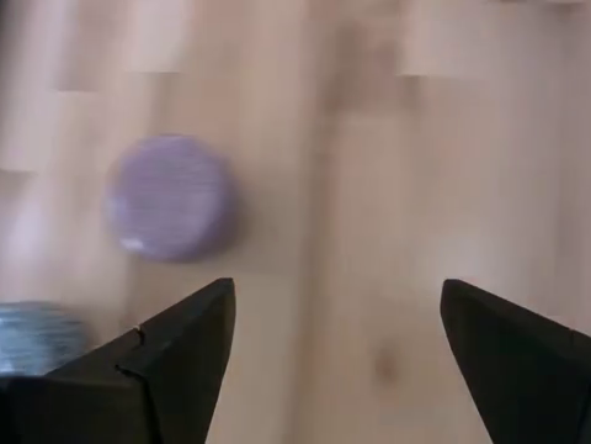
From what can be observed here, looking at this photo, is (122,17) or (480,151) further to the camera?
(122,17)

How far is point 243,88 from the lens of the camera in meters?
0.233

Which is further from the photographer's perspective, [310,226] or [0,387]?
[310,226]

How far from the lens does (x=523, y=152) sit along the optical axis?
0.200 metres

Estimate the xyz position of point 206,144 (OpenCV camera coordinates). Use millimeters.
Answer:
(-51, -44, 231)

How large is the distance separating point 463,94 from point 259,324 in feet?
0.535

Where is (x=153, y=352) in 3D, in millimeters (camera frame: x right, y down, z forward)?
(-23, 21, 66)

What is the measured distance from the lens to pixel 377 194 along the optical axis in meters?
0.210

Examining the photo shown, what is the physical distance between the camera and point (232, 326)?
0.103 meters

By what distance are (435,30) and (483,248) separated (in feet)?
0.401

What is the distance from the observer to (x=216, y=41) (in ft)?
0.792

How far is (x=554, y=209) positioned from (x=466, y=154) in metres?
0.050

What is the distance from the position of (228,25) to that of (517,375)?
0.238 m

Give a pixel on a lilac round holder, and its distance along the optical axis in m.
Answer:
(171,197), 0.183 m

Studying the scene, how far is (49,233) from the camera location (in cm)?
23.9

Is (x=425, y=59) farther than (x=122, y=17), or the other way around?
(x=122, y=17)

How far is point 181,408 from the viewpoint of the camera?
7.2 cm

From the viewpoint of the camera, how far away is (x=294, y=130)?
223mm
